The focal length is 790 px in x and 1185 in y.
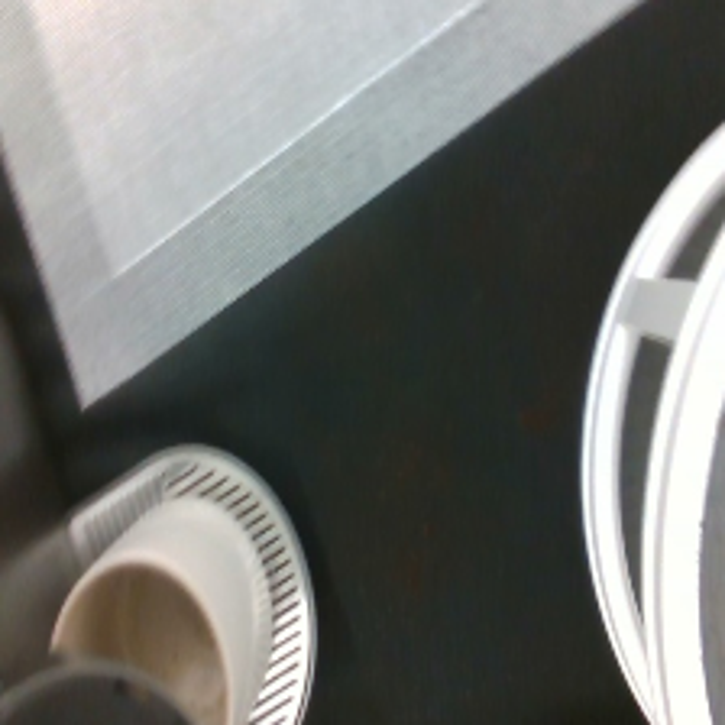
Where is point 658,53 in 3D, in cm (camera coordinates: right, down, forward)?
(16.7, -12.1, 47.1)

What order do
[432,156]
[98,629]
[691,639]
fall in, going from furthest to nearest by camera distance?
[432,156] → [98,629] → [691,639]

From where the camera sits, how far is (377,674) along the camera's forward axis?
0.501 meters

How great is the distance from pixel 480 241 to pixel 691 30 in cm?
14.4

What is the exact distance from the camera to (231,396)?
0.500 m

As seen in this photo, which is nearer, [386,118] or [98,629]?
[98,629]

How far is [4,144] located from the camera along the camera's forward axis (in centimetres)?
50.6

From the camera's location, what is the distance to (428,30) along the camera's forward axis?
0.481m

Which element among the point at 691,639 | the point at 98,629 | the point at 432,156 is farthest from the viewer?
the point at 432,156

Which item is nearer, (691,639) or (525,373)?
(691,639)

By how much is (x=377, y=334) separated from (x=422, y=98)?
0.327ft

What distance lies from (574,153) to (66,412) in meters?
0.332

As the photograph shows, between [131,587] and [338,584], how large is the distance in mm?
124

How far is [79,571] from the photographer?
49.0cm

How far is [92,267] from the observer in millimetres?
504

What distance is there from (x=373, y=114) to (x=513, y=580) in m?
0.210

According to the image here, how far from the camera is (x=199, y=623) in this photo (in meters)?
0.477

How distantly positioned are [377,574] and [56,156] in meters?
0.266

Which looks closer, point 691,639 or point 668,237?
point 691,639

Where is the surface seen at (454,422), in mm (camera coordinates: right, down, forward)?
(50, 24, 490)

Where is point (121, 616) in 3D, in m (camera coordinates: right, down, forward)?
(-0.148, 0.099, 0.470)

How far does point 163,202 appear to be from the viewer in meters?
0.499

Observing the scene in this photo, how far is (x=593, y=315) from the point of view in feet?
1.575
